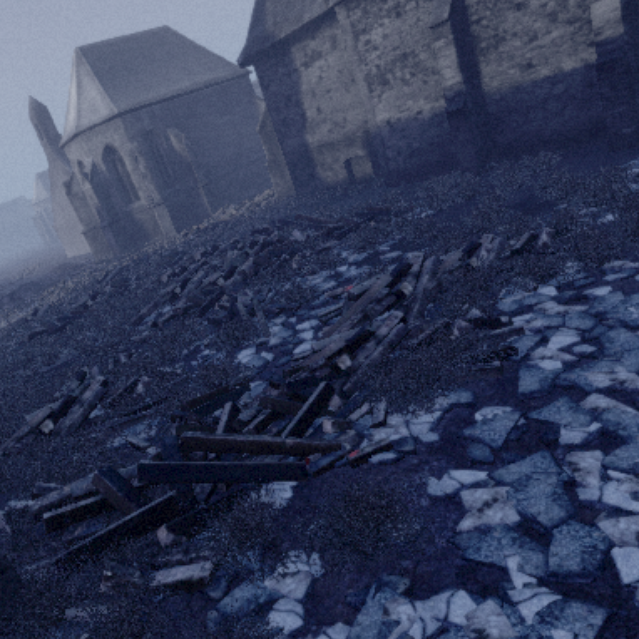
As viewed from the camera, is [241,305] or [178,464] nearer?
[178,464]

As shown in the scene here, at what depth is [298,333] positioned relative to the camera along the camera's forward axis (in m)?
10.5

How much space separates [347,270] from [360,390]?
6.37 metres

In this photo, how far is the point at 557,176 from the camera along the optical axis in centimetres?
1357

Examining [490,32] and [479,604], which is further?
[490,32]

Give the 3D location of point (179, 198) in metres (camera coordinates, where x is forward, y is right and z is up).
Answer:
(31.76, -8.64, 7.38)

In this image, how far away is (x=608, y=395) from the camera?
6044 millimetres

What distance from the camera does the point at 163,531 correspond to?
5.34m

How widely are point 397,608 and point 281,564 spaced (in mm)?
1126

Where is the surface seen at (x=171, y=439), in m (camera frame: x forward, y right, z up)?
(6.61, -1.92, -1.53)

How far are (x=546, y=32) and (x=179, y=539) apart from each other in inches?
661

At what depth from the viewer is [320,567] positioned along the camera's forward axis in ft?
15.8

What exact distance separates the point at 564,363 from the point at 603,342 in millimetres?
548

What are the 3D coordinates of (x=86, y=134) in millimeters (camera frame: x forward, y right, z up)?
(29169, -13469, 10614)

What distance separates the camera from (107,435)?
26.8ft

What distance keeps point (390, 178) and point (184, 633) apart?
19.7 meters

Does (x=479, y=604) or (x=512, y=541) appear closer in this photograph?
(x=479, y=604)

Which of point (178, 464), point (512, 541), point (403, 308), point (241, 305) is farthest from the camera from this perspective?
point (241, 305)

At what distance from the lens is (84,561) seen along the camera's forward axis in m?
5.36

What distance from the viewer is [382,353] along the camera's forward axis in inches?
304

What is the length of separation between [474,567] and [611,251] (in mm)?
6106

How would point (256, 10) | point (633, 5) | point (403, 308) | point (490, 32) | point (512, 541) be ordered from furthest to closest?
point (256, 10) > point (490, 32) > point (633, 5) > point (403, 308) > point (512, 541)

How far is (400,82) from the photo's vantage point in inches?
779
